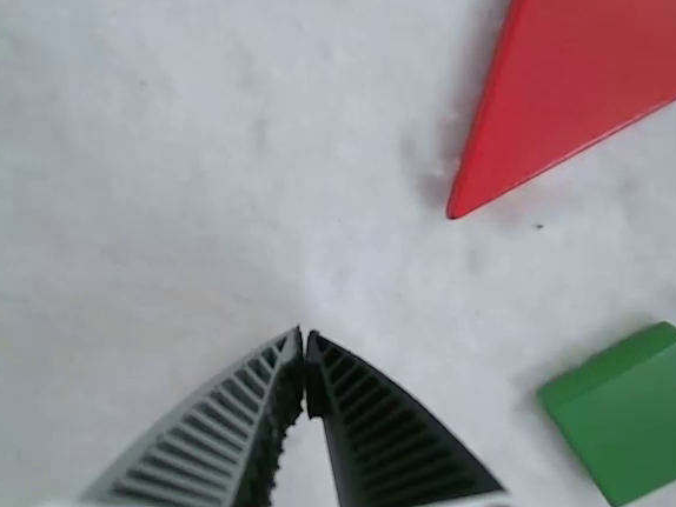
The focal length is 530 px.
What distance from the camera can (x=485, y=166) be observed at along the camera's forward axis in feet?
0.363

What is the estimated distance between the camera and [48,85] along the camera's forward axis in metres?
0.122

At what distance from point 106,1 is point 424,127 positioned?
7.6 centimetres

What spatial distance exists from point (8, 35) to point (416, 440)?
124mm

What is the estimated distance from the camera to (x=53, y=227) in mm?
130

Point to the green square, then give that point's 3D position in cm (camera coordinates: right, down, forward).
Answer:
(634, 412), at (6.7, 3.6, 12.2)

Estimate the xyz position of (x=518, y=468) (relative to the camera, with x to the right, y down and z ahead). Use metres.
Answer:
(0.047, 0.055, 0.138)

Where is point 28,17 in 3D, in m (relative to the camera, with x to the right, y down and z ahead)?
(-0.069, -0.053, 0.119)

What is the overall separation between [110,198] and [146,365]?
0.142ft

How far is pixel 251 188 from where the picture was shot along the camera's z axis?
0.125 metres

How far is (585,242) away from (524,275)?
0.015 metres

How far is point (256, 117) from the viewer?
0.398 ft

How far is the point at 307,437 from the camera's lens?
13.9 cm

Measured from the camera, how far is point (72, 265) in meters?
0.132

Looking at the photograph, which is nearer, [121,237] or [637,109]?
[637,109]

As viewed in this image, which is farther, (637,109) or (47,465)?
(47,465)

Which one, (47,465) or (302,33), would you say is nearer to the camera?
(302,33)

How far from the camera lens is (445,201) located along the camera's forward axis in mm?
123
